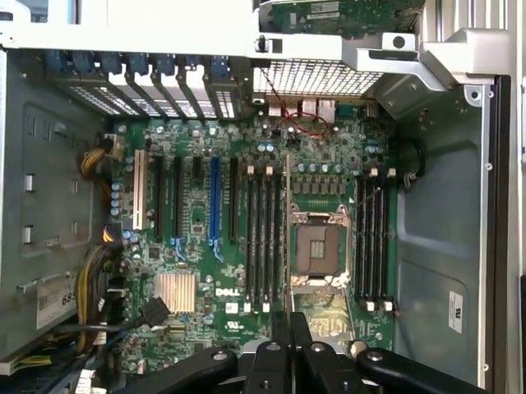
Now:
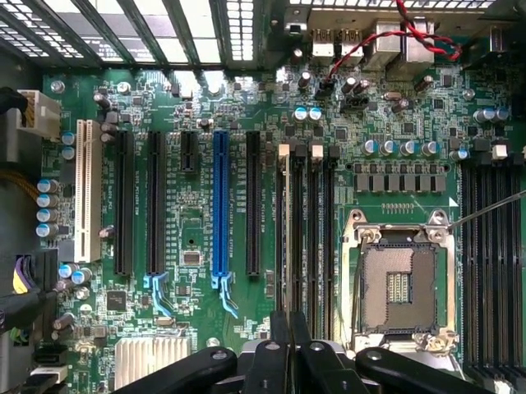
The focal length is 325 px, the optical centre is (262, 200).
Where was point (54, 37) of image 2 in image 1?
[127, 108]
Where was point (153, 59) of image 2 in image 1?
[177, 114]
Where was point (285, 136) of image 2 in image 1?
[253, 159]
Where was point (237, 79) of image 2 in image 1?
[225, 126]
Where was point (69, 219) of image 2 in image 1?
[127, 205]
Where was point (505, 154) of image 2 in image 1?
[376, 174]
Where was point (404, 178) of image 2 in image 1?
[321, 186]
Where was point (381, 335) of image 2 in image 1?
[307, 276]
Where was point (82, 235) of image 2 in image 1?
[137, 214]
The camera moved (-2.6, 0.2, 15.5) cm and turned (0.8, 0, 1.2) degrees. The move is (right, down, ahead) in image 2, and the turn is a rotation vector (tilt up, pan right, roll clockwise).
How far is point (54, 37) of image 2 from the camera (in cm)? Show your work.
Match in image 1: (127, 108)
Lens distortion: small
With the camera's turn undone = (127, 108) rotated by (-0.8, 0, -1.2) degrees = (126, 116)
Shift in y = 116 - 37 = 79 px
Pixels from centre = 116 - 200 = -84 px
Depth = (focal length * move down - pixels from centre * move ahead) / shift = (325 * 0.2 - (-84) * 15.5) / 79 = (65 - (-1302)) / 79 = 1367 / 79 = 17.3 cm
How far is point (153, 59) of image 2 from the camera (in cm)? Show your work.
Match in image 1: (177, 114)
Lens distortion: small
With the camera's turn undone = (177, 114) rotated by (-0.8, 0, -1.2) degrees = (176, 121)
Shift in y = 121 - 59 = 62 px
Pixels from centre = 121 - 200 = -79 px
Depth = (focal length * move down - pixels from centre * move ahead) / shift = (325 * 0.2 - (-79) * 15.5) / 62 = (65 - (-1224.5)) / 62 = 1289.5 / 62 = 20.8 cm
